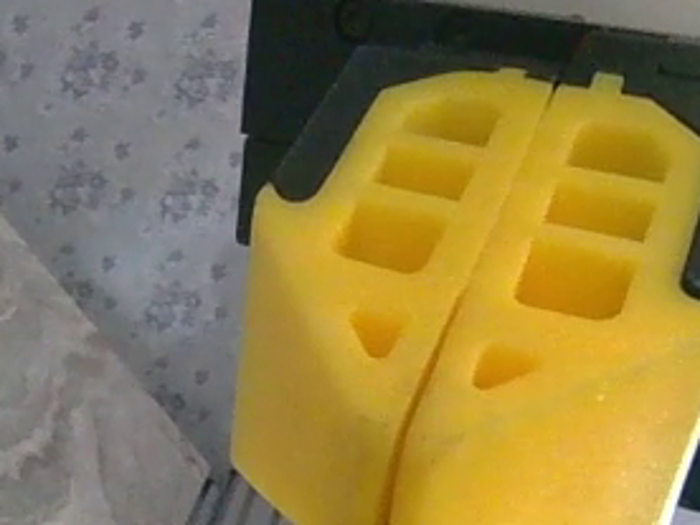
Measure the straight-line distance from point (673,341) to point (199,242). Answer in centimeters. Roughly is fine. 69
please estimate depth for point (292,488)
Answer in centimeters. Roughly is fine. 10
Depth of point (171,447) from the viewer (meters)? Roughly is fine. 0.70
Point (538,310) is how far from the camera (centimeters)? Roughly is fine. 10
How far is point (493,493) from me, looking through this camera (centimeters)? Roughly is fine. 9
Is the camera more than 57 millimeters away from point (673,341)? yes
